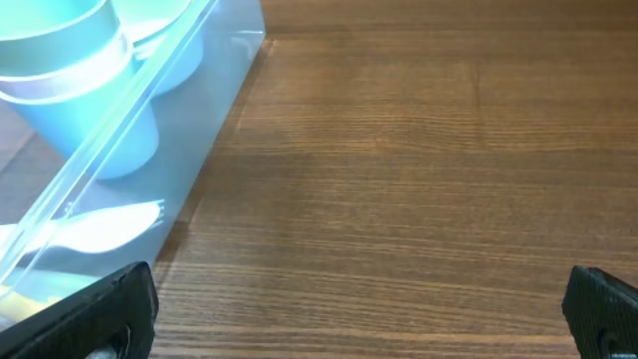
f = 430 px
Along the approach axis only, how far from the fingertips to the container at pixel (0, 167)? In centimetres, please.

20 centimetres.

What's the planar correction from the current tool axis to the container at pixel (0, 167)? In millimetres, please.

273 millimetres left / 85 millimetres down.

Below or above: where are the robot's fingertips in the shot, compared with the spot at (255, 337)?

Above.

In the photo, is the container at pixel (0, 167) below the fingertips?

No.

